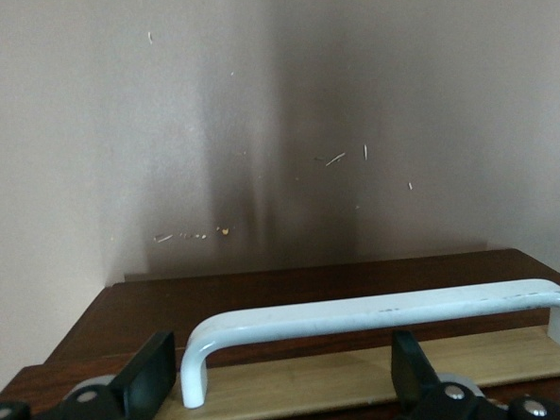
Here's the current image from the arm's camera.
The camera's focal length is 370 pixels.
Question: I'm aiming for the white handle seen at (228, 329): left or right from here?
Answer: left

